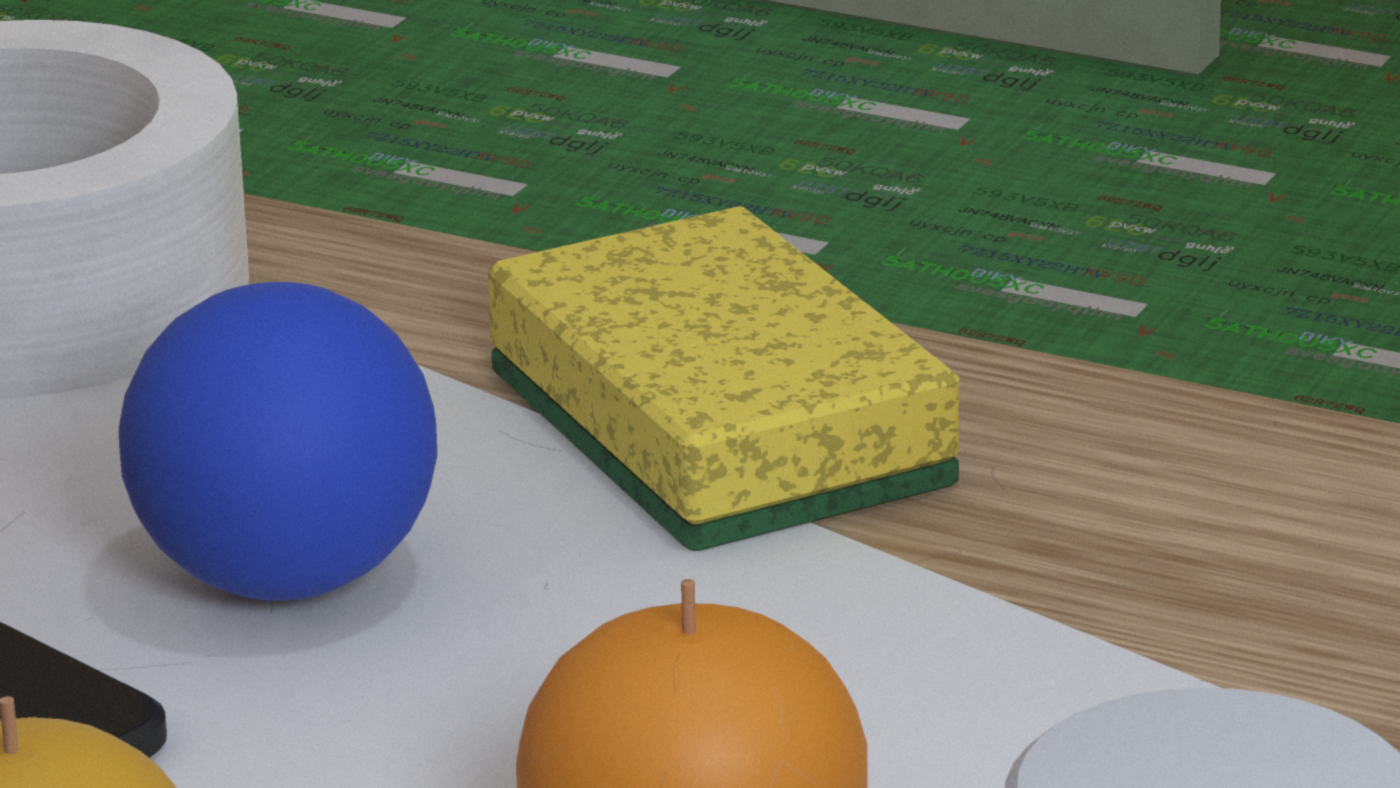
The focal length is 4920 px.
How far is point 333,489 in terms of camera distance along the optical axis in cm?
100.3

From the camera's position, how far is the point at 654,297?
43.50 inches

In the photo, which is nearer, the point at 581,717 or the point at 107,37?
the point at 581,717

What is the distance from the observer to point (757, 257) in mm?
1123

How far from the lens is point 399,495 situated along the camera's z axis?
101.5 cm

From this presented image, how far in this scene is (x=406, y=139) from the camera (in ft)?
9.203

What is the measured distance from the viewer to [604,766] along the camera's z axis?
88.5 cm

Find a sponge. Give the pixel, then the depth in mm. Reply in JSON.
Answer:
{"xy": [723, 377], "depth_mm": 1068}

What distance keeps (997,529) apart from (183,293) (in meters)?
0.207

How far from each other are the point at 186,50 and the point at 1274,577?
12.23 inches

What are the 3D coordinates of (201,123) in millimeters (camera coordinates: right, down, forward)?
(-116, -63, 1147)

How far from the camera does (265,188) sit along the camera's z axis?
2.747 meters

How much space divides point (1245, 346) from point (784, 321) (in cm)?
147.4

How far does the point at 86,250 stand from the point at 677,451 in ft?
0.521

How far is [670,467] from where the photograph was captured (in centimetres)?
105.2

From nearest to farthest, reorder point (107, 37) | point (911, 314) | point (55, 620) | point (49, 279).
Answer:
point (55, 620)
point (49, 279)
point (107, 37)
point (911, 314)

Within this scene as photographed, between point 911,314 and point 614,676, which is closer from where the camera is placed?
point 614,676

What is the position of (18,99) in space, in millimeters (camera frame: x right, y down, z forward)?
(-166, -72, 1196)
